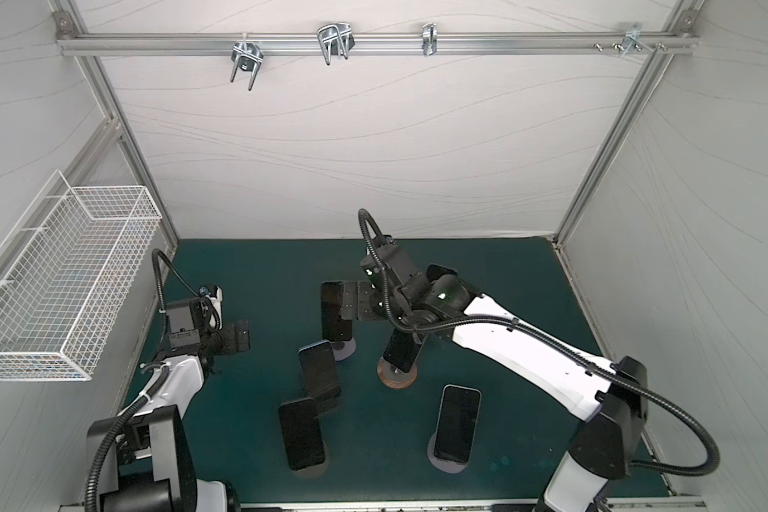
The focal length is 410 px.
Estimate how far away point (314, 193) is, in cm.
113.7
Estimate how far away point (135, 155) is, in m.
1.02
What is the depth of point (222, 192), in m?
1.15
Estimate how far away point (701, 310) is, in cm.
78.1
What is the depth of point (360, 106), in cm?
95.2
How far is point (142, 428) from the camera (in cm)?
47.1
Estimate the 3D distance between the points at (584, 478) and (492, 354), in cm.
22.4
